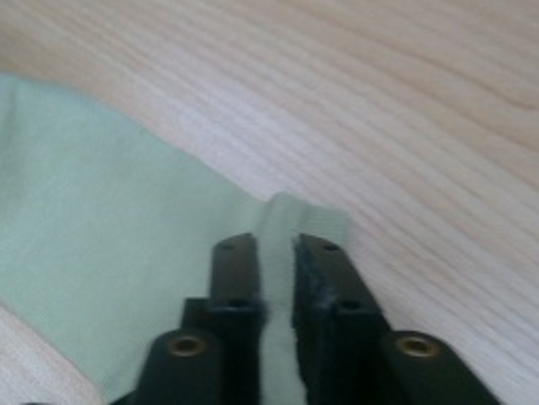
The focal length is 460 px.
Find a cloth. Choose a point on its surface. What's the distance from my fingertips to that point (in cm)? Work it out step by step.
Where the fingertips would meet: pixel (265, 281), depth ≈ 11.2 cm
Cloth: pixel (81, 217), depth ≈ 15.7 cm
Forward = object depth - fingertip depth = 15.7 - 11.2 = 4.5 cm
Right of the fingertips ≈ -5.9 cm
Down from the fingertips ≈ -1.9 cm
Straight-line distance = √(forward² + right² + down²) = √(4.5² + (-5.9)² + (-1.9)²) = 7.7 cm
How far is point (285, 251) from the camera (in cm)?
14.1
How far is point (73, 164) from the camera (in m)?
0.163
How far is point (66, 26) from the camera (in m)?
0.192
